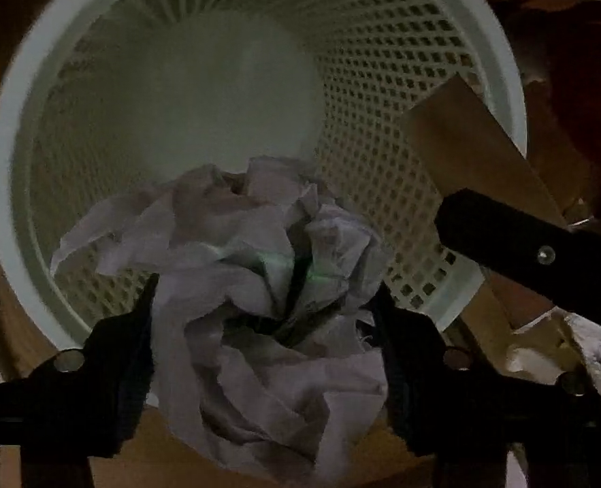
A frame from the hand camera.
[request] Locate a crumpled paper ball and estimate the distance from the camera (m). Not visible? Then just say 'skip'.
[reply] x=263, y=325, 0.104 m
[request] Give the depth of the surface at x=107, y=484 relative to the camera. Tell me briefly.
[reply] Along the camera's viewing axis, the surface at x=107, y=484 is 0.590 m out.
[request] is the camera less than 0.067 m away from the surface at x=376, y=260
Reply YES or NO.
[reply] NO
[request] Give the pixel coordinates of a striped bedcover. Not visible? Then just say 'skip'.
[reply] skip
